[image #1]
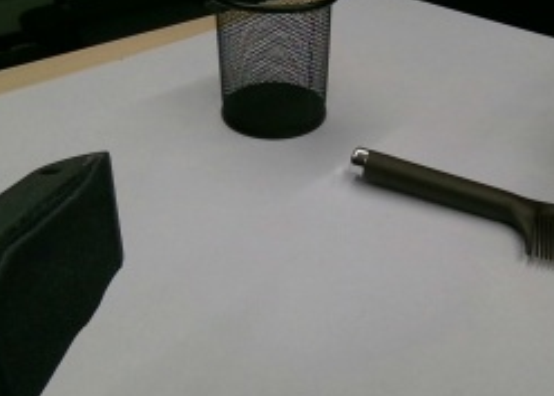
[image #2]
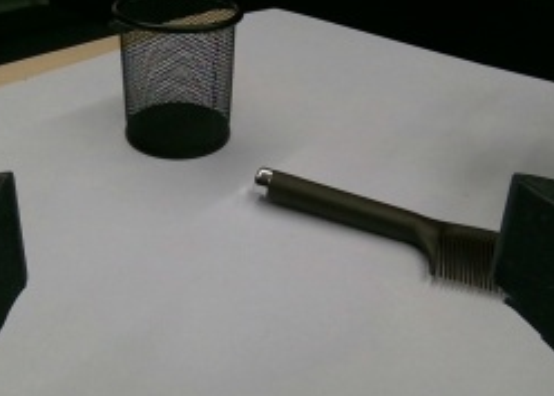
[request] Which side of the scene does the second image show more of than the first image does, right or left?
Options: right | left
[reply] right
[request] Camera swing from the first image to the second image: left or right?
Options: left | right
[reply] right
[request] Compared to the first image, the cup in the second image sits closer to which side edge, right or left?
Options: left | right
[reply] left
